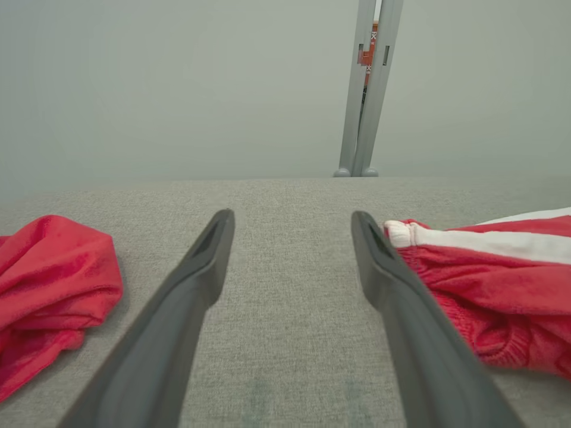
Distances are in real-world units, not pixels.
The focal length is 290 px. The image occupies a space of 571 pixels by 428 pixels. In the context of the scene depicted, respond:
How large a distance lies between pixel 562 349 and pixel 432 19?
577mm

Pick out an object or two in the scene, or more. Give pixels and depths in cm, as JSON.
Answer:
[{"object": "grey metal post", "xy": [370, 89], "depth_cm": 58.1}]

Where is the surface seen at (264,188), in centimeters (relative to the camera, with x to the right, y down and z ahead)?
(-2.4, -3.0, 33.8)

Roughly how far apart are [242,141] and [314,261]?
1.478 feet

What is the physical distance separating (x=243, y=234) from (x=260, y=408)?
140mm

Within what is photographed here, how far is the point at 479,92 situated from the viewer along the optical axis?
0.59 m

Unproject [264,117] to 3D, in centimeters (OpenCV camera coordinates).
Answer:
(-4.3, -20.0, 59.6)

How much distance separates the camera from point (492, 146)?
0.66 metres

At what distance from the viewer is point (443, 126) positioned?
2.069 ft

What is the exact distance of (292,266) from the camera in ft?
0.75

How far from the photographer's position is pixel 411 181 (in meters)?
0.36

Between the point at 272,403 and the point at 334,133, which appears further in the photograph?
the point at 334,133

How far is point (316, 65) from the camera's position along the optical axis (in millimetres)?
546

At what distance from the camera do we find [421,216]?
290 millimetres

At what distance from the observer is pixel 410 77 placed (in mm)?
570

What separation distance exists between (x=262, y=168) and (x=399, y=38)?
14.69 inches

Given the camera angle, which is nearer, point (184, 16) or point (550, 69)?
point (184, 16)

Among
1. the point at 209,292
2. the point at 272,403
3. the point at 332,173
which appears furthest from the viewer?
the point at 332,173
